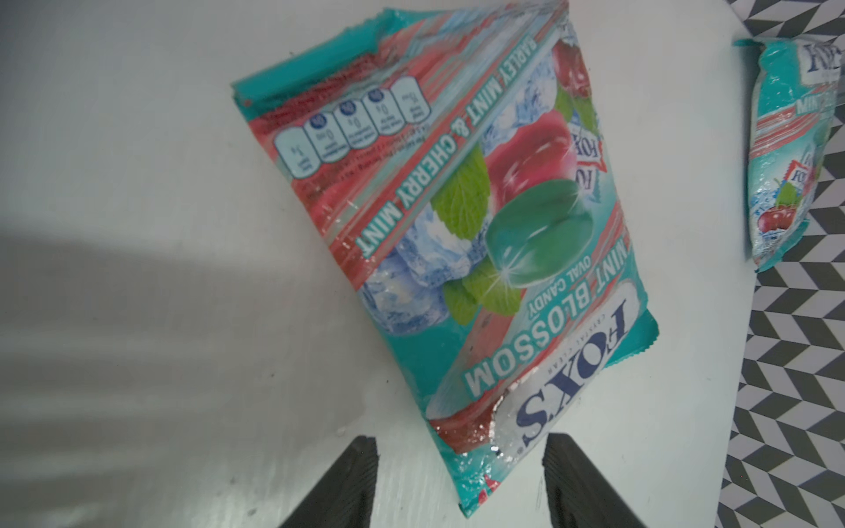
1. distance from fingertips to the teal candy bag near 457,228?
0.064 metres.
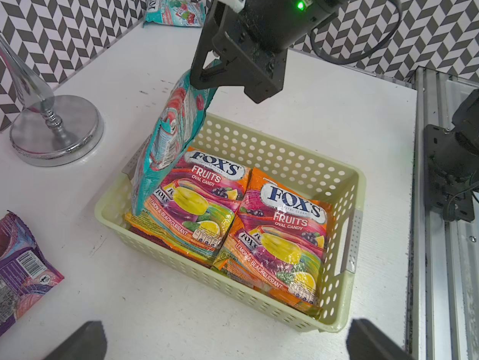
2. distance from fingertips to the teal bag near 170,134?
0.172 metres.
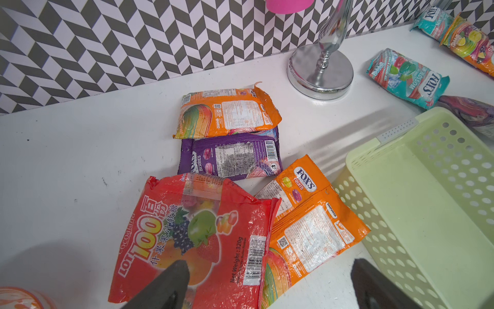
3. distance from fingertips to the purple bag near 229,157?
0.198 metres.
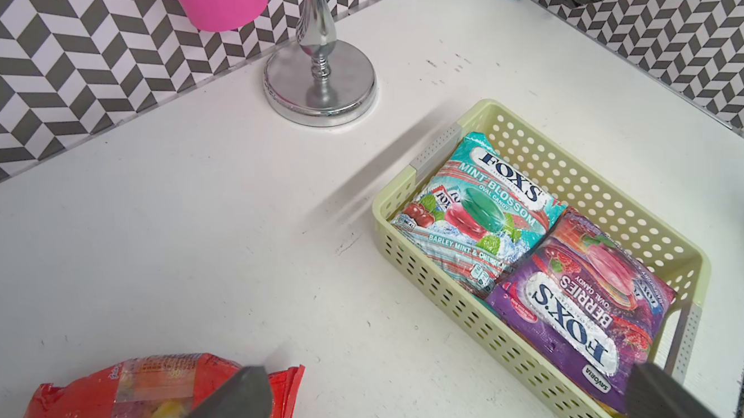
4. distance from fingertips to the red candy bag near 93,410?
0.293 metres.
